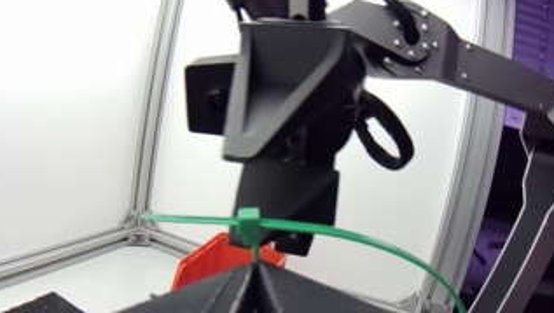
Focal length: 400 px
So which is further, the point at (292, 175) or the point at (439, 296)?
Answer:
the point at (439, 296)
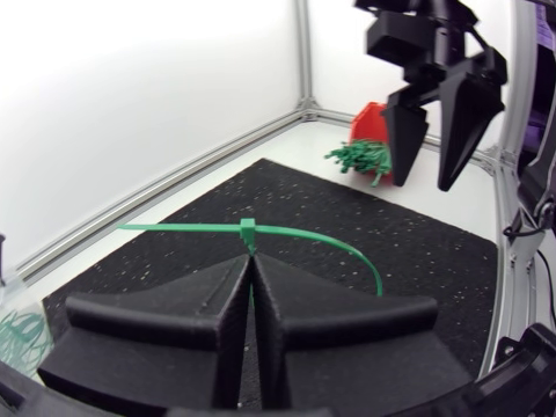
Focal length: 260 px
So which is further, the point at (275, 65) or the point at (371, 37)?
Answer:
the point at (275, 65)
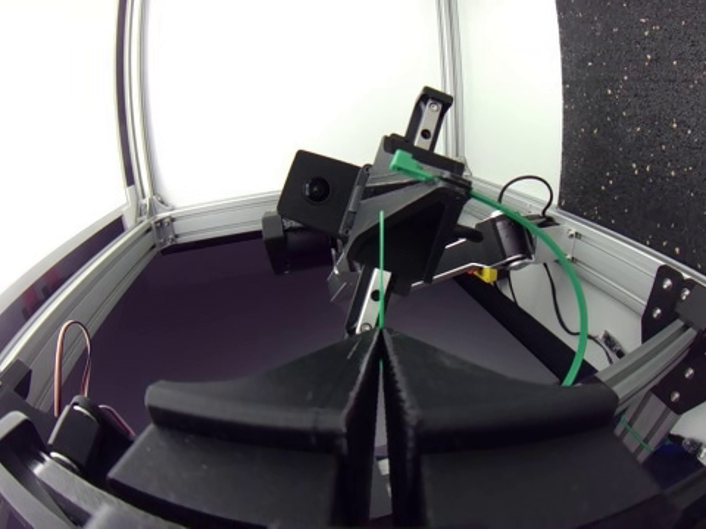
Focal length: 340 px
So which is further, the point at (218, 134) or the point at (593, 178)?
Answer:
the point at (218, 134)
